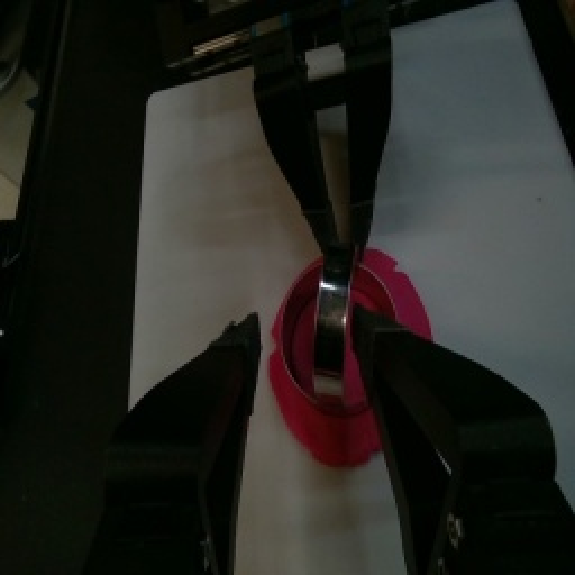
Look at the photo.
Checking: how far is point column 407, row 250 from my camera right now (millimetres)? That's 211 millimetres.
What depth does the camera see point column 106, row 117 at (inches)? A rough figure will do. That's 11 inches.
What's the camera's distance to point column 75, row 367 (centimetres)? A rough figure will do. Estimated at 23 centimetres.
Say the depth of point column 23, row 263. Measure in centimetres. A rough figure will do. It's 26 centimetres away.
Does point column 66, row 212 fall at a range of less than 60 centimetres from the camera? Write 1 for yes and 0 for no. 1
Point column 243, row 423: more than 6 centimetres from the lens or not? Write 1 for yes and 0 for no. 1
